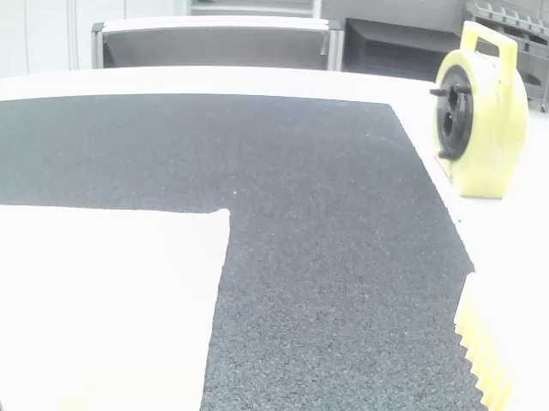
the spot at pixel 358,61 depth: 296.4 centimetres.
the spot at pixel 340,261 depth: 44.0 centimetres.
the spot at pixel 437,235 depth: 48.7 centimetres.
